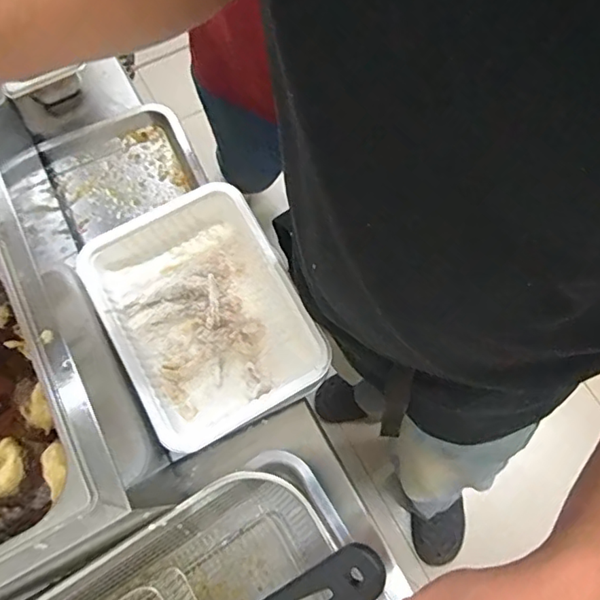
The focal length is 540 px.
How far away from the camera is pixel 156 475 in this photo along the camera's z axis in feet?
1.922

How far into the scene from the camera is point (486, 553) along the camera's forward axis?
3.785 ft

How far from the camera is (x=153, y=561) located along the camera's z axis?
1.869 ft

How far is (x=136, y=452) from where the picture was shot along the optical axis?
571mm

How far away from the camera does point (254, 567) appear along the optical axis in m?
0.566

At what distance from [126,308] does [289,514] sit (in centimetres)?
28.6

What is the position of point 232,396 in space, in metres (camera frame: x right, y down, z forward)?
(-0.073, 0.106, 0.612)

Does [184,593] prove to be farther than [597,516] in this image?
Yes

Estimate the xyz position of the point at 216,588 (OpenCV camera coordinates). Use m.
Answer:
(-0.081, 0.288, 0.563)

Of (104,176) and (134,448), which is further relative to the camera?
(104,176)

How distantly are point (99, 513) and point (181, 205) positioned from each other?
330 mm

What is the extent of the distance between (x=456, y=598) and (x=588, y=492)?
3.99 inches

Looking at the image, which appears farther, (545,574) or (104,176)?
(104,176)

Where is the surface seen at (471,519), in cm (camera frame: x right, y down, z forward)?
(38.6, 48.9, 119.5)

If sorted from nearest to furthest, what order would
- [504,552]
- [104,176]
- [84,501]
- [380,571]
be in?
[380,571] → [84,501] → [104,176] → [504,552]

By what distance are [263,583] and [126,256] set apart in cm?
38.2

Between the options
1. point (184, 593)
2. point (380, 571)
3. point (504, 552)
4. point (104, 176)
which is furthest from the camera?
point (504, 552)

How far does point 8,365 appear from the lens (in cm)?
57.2

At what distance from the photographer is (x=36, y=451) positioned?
0.522 metres

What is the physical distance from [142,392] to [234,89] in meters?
0.470

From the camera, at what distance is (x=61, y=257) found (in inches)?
27.05

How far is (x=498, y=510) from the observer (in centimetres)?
118.7

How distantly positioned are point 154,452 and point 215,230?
260 mm
